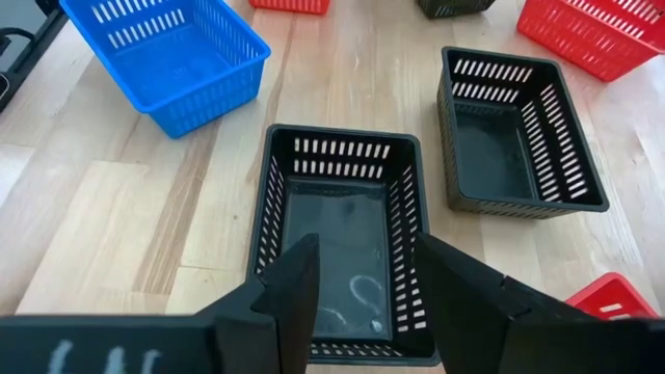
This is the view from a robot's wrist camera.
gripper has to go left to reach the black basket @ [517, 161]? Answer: No.
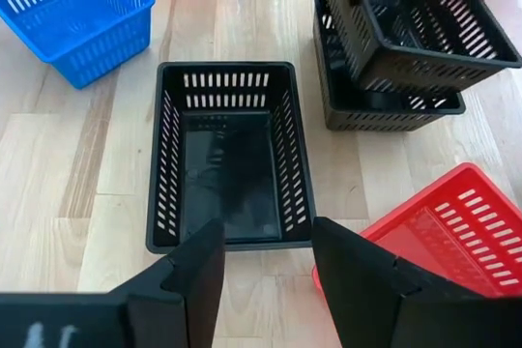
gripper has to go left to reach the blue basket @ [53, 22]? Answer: Yes.
